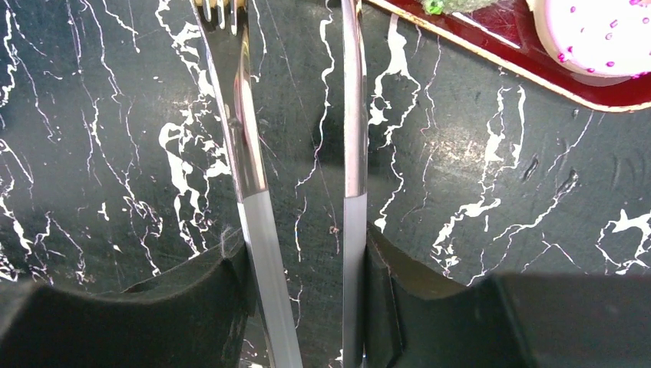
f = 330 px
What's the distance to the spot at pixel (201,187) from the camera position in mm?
232 millimeters.
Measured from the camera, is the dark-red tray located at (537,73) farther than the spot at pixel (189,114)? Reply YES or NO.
NO.
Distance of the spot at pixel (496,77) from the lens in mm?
167 millimeters.
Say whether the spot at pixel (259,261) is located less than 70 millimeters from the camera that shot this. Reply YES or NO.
NO.
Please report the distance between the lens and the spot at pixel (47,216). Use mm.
276 millimeters.
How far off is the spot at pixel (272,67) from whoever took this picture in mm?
187 millimeters.
